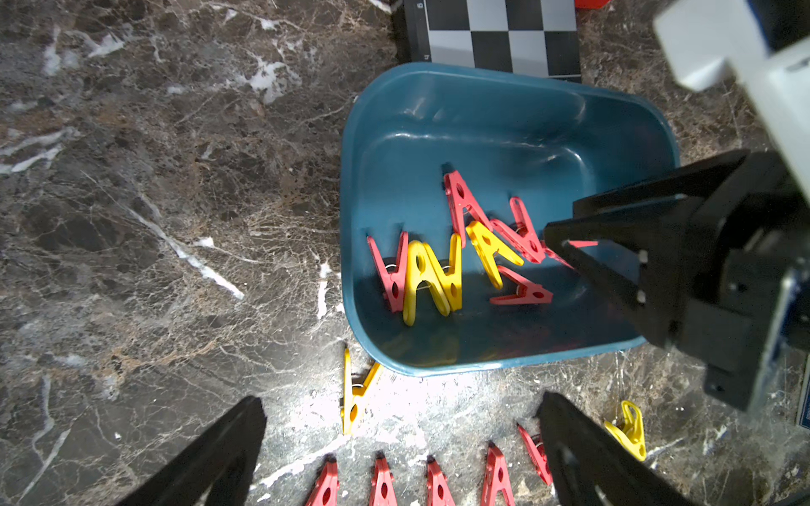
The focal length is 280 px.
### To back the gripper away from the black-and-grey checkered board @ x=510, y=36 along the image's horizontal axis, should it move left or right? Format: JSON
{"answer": "left"}

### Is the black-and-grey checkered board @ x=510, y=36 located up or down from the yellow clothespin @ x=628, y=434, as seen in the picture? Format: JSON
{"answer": "up"}

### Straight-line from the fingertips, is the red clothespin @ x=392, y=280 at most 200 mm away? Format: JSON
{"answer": true}

